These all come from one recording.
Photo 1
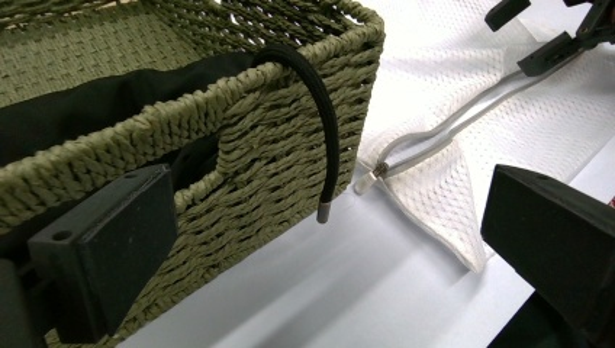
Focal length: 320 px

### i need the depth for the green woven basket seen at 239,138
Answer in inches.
5.0 inches

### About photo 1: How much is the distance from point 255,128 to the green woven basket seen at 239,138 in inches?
0.3 inches

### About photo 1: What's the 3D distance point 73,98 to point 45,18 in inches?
11.6 inches

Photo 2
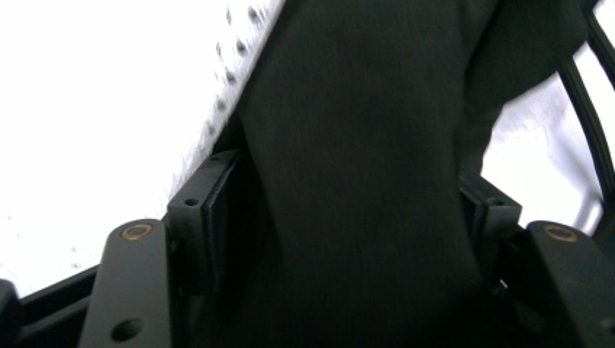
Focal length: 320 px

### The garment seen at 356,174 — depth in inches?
2.9 inches

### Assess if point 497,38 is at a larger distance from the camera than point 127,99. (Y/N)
N

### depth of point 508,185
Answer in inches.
5.7 inches

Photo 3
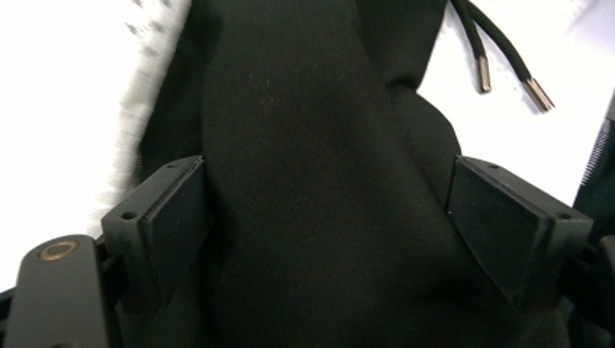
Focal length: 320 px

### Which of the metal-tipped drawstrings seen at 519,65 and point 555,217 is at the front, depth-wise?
point 555,217

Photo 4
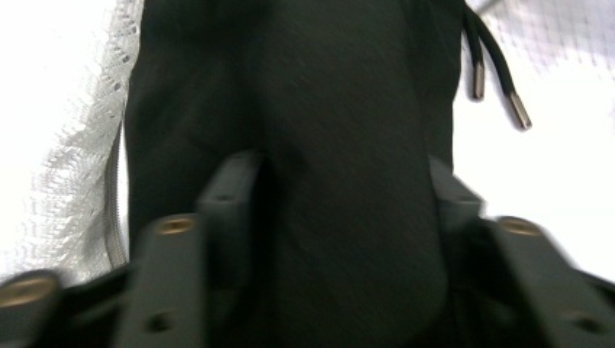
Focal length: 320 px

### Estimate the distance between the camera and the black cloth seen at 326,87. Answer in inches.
3.1 inches

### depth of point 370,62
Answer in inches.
3.1 inches

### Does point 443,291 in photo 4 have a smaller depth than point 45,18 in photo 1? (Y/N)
Y

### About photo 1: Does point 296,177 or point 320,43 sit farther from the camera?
point 296,177

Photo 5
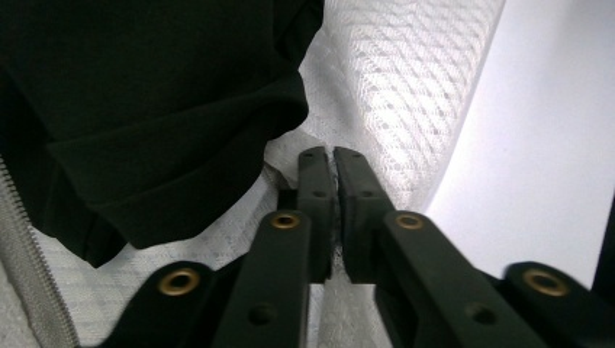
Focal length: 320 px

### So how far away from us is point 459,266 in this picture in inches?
2.2 inches

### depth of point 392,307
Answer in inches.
2.7 inches

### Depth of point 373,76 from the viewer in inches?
4.2 inches

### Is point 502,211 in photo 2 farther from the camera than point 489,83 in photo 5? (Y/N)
N

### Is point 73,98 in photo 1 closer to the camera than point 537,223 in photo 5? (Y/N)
N

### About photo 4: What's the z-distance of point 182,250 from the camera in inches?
2.6 inches

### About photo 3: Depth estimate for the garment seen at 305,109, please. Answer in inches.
3.8 inches

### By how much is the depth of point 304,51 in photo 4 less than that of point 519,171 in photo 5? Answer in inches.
1.6 inches

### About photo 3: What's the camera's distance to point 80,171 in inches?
5.8 inches

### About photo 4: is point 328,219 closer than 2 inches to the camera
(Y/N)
N

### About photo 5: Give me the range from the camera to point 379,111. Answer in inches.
4.0 inches

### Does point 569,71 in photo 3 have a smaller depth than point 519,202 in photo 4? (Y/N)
N

